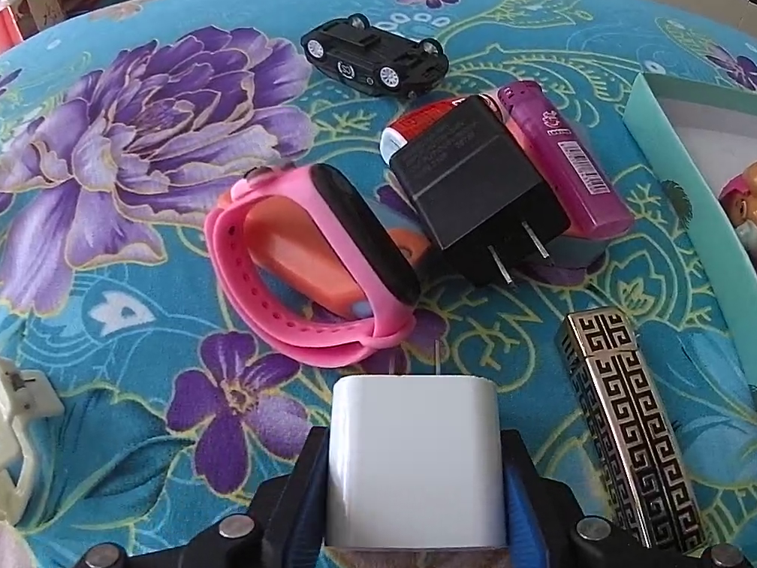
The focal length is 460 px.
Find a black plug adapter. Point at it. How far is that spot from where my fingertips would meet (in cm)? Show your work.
Where the fingertips would meet: at (408, 439), depth ≈ 13.1 cm
Black plug adapter: at (474, 187), depth ≈ 13.1 cm
Forward = object depth − fingertip depth = 13.1 − 13.1 = 0.0 cm
Right of the fingertips ≈ 1.9 cm
Down from the fingertips ≈ -7.3 cm
Straight-line distance = √(forward² + right² + down²) = √(0.0² + 1.9² + (-7.3)²) = 7.5 cm
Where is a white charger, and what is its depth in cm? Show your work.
Position in the image: (415, 445)
Edges: (329, 462), (501, 462)
Size in the image = 501 − 329 = 172 px
Real size ≈ 4.0 cm
Depth = focal length × real size / size in the image = 460 × 4.0 / 172 = 10.7 cm
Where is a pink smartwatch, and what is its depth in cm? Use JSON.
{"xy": [353, 231], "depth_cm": 11.2}
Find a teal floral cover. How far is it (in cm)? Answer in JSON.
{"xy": [40, 221], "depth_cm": 16.2}
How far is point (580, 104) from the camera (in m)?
0.210
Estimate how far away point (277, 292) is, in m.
0.147
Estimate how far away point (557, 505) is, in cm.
8.6
